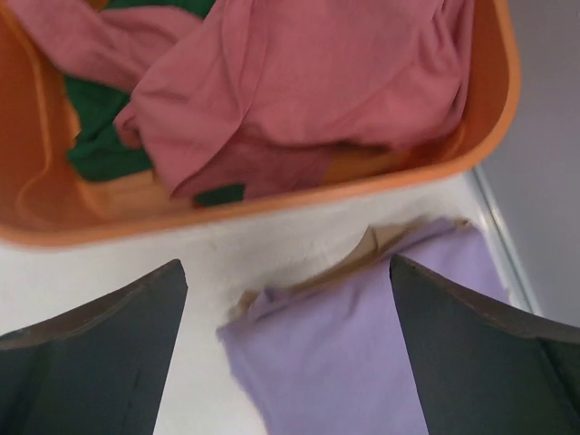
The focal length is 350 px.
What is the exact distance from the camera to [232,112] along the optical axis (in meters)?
0.275

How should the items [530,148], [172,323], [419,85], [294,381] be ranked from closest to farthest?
[172,323], [419,85], [294,381], [530,148]

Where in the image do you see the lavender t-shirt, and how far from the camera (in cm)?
(362, 362), 31.5 cm

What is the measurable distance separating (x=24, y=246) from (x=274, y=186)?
0.672 feet

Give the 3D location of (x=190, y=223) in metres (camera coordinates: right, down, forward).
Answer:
(-0.061, 0.001, 0.216)

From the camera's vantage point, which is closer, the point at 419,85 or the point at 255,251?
the point at 419,85

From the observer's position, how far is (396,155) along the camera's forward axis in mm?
379

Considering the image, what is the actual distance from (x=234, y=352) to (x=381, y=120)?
23.4 centimetres

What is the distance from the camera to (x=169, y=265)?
5.29 inches

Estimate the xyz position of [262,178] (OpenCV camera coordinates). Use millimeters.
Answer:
(-27, -42, 339)

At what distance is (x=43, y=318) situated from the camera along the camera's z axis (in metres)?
0.364

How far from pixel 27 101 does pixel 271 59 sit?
211mm

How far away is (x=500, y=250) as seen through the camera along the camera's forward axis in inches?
16.77

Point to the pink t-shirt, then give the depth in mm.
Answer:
[299, 82], 276 mm

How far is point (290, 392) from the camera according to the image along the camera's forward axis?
30.5cm

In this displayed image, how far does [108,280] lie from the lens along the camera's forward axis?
37.1 centimetres

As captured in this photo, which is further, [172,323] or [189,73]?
[189,73]

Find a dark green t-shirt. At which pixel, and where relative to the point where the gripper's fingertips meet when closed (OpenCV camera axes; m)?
[100,136], offset (-0.179, -0.099, 0.182)

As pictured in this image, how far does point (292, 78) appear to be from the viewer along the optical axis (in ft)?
0.908

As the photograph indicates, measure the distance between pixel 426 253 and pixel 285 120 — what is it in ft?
0.574
